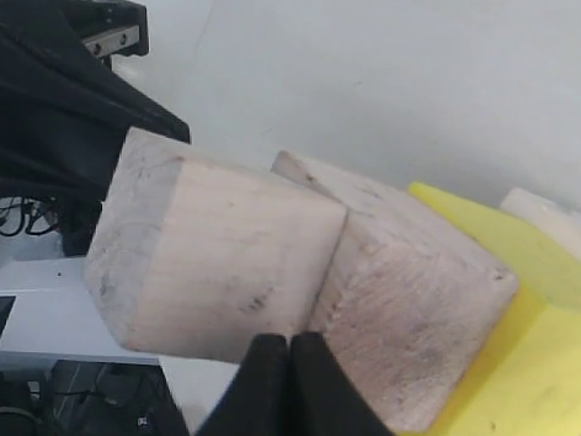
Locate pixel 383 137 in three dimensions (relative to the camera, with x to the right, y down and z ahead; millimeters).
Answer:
(65, -56, 423)

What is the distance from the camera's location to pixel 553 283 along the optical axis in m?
0.160

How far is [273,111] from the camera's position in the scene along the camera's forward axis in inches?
22.17

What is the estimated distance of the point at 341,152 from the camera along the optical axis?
0.460 m

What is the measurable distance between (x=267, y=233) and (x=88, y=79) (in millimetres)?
99

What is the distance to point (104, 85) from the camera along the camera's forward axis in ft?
0.613

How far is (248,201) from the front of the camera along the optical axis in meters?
0.117

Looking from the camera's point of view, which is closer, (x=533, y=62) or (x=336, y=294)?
(x=336, y=294)

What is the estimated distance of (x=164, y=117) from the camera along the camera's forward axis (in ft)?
0.619

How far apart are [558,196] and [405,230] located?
0.196m

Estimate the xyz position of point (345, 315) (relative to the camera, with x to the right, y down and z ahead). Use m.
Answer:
(0.012, 0.021, 0.129)

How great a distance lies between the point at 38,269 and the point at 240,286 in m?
1.302

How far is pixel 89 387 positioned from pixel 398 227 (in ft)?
8.986

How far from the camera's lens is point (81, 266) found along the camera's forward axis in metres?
1.332

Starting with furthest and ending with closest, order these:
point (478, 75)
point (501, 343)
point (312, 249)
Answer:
point (478, 75) > point (501, 343) > point (312, 249)

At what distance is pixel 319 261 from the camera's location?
130mm

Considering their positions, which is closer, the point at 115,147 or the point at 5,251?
the point at 115,147

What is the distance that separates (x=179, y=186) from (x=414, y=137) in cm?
30.9

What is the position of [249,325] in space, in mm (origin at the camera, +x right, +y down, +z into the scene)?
(-9, 22, 126)

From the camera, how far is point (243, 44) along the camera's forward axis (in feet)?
2.142

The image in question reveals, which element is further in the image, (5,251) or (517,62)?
(5,251)

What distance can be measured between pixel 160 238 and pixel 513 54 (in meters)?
0.295

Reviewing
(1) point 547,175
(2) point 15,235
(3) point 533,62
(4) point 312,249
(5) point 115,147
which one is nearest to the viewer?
(4) point 312,249
